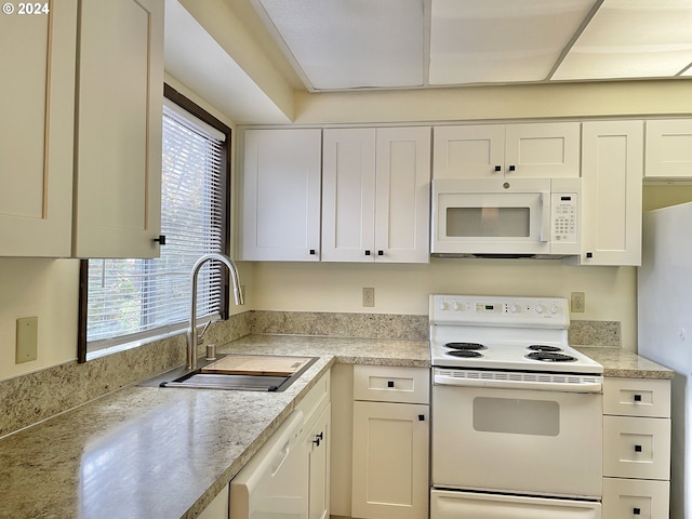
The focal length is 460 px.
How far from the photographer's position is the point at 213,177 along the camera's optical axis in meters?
2.46

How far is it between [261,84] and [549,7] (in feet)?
3.98

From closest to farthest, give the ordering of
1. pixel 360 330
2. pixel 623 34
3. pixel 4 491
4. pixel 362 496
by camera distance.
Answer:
pixel 4 491, pixel 623 34, pixel 362 496, pixel 360 330

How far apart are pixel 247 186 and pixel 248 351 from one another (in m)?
0.95

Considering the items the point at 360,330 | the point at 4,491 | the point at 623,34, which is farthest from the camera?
the point at 360,330

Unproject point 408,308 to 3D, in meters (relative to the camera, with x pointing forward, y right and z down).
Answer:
(2.79, 0.38, 0.30)

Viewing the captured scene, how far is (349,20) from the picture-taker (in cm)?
178

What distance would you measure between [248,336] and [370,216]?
3.44 feet

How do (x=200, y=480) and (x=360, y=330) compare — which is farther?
(x=360, y=330)

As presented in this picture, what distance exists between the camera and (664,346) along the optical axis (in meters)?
2.27

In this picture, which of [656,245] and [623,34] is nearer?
[623,34]

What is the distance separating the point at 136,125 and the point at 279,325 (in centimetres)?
186

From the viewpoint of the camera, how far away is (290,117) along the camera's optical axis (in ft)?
8.38

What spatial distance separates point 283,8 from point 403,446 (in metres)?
1.99

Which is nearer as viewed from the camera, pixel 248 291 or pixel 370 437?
pixel 370 437

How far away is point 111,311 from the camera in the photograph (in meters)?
1.62

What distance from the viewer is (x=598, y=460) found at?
81.1 inches

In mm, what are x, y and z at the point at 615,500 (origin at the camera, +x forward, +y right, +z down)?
(2086, 1224, 1091)

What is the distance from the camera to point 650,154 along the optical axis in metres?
2.36

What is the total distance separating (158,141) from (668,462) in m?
2.47

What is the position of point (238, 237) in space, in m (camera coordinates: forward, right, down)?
(2.66, -0.62, -0.13)

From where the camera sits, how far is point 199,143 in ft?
7.47

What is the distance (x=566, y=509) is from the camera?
6.77ft
